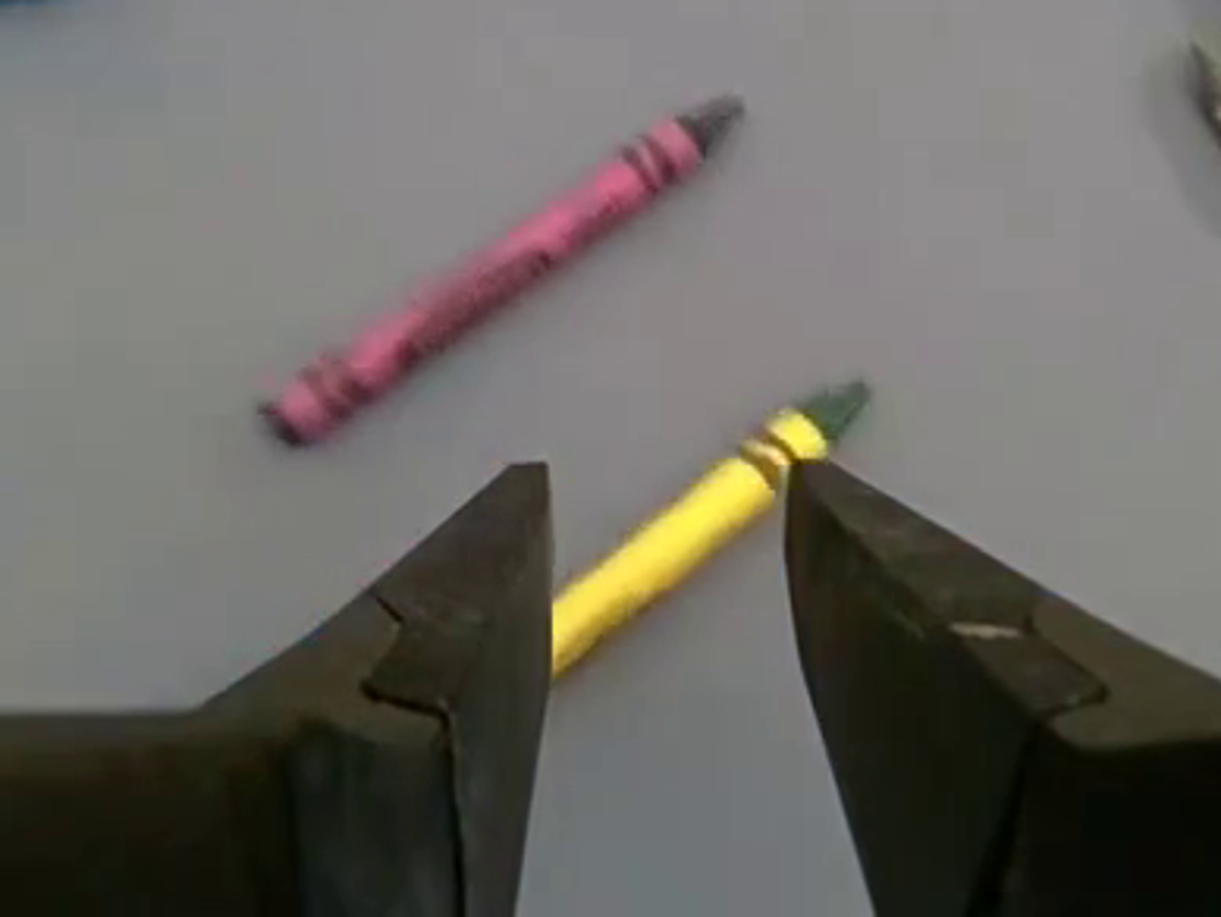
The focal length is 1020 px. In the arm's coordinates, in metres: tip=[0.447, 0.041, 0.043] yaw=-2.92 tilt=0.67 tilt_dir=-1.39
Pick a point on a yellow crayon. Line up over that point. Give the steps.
Yellow crayon: pixel (679, 535)
Where the gripper would land: (644, 561)
Gap right in the image: about 0.005 m
Gap up in the image: about 0.004 m
Image right, in the arm's axes = (cos(yaw), sin(yaw)) = (cos(-2.92), sin(-2.92)) = (-0.976, -0.220)
Image up, in the arm's axes = (-sin(yaw), cos(yaw)) = (0.220, -0.976)
Move = gap right * image right + gap up * image up = 0.005 * (-0.976, -0.220) + 0.004 * (0.220, -0.976) = (-0.004, -0.005) m
Target = tip + move = (0.447, 0.041) + (-0.004, -0.005) = (0.443, 0.036) m
Distance to move = sqrt((-0.004)^2 + (-0.005)^2) = 0.006 m
Lined up to begin with (within 0.02 m)? 0.006 < 0.02, so yes
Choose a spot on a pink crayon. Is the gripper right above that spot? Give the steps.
Pink crayon: pixel (494, 274)
Where the gripper would land: (644, 561)
Gap right in the image: about -0.023 m
Gap up in the image: about 0.043 m
Image right, in the arm's axes = (cos(yaw), sin(yaw)) = (cos(-2.92), sin(-2.92)) = (-0.976, -0.220)
Image up, in the arm's axes = (-sin(yaw), cos(yaw)) = (0.220, -0.976)
Move = gap right * image right + gap up * image up = -0.023 * (-0.976, -0.220) + 0.043 * (0.220, -0.976) = (0.032, -0.037) m
Target = tip + move = (0.447, 0.041) + (0.032, -0.037) = (0.479, 0.004) m
Distance to move = sqrt(0.032^2 + (-0.037)^2) = 0.049 m
Lined up (within 0.02 m)? 0.049 >= 0.02, so no
